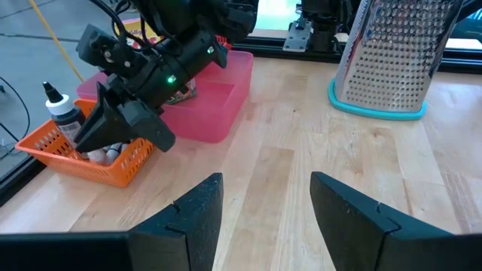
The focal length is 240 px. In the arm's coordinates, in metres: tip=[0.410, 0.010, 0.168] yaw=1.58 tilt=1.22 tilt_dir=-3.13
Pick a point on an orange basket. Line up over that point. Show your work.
Orange basket: at (46, 143)
Spot straight below the gripper: below the picture
Gap right in the picture ≈ -0.290 m
Gap up in the picture ≈ 0.184 m
Picture right, in the arm's axes = (cos(yaw), sin(yaw)) = (cos(1.58), sin(1.58)) = (-0.009, 1.000)
Picture up, in the arm's axes = (-sin(yaw), cos(yaw)) = (-1.000, -0.009)
Move = gap right × picture right + gap up × picture up = -0.290 × (-0.009, 1.000) + 0.184 × (-1.000, -0.009) = (-0.181, -0.292) m
Target = tip + move = (0.410, 0.010) + (-0.181, -0.292) = (0.229, -0.282) m
Length of the move = √((-0.181)² + (-0.292)²) = 0.344 m
Lined up before moving (within 0.02 m)? 0.344 ≥ 0.02, so no
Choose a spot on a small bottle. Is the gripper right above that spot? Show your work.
Small bottle: at (68, 115)
Spot straight below the gripper: below the picture
Gap right in the picture ≈ -0.238 m
Gap up in the picture ≈ 0.186 m
Picture right, in the arm's axes = (cos(yaw), sin(yaw)) = (cos(1.58), sin(1.58)) = (-0.009, 1.000)
Picture up, in the arm's axes = (-sin(yaw), cos(yaw)) = (-1.000, -0.009)
Move = gap right × picture right + gap up × picture up = -0.238 × (-0.009, 1.000) + 0.186 × (-1.000, -0.009) = (-0.184, -0.240) m
Target = tip + move = (0.410, 0.010) + (-0.184, -0.240) = (0.226, -0.230) m
Length of the move = √((-0.184)² + (-0.240)²) = 0.302 m
Lined up (within 0.02 m)? 0.302 ≥ 0.02, so no
